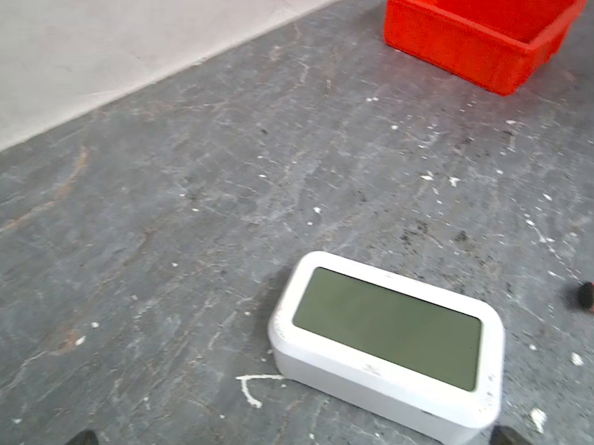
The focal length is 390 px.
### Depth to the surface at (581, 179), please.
36.5 cm.

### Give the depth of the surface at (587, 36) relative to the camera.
52.2 cm.

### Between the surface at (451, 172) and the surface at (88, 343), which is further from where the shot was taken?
The surface at (451, 172).

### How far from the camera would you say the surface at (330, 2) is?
64.8 cm.

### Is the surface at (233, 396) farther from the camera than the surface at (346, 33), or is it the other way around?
The surface at (346, 33).

